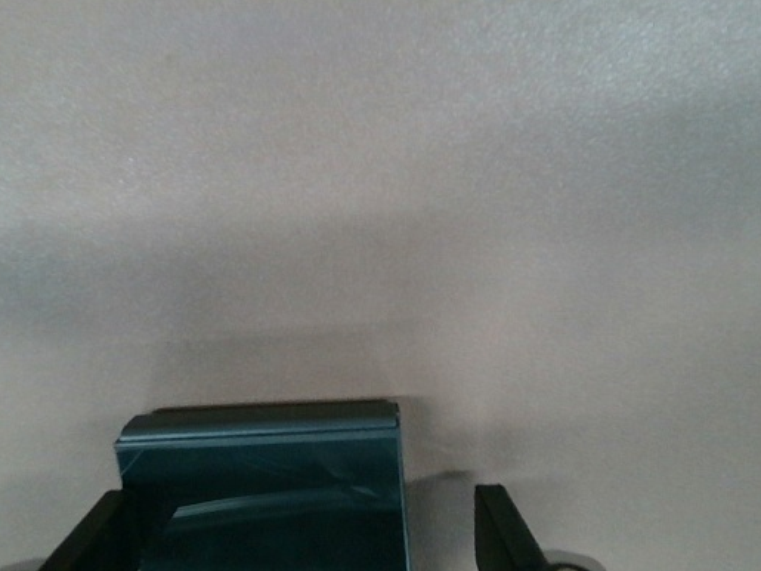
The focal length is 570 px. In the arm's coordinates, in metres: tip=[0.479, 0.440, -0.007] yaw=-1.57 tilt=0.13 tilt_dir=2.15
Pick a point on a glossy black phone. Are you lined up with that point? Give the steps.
Glossy black phone: at (260, 524)
Going straight down, the gripper lands at: (307, 497)
Offset right in the image ~ -0.008 m
Offset up in the image ~ 0.005 m, after correcting for the viewing angle (in raw pixels, the point is below the landing spot)
Image right, in the arm's axes = (cos(yaw), sin(yaw)) = (cos(-1.57), sin(-1.57)) = (0.001, -1.000)
Image up, in the arm's axes = (-sin(yaw), cos(yaw)) = (1.000, 0.001)
Move = offset right * image right + offset up * image up = -0.008 * (0.001, -1.000) + 0.005 * (1.000, 0.001) = (0.005, 0.008) m
Target = tip + move = (0.479, 0.440) + (0.005, 0.008) = (0.484, 0.448) m
Length of the move = sqrt(0.005**2 + 0.008**2) = 0.009 m
Lined up (within 0.02 m)? 0.009 < 0.02, so yes
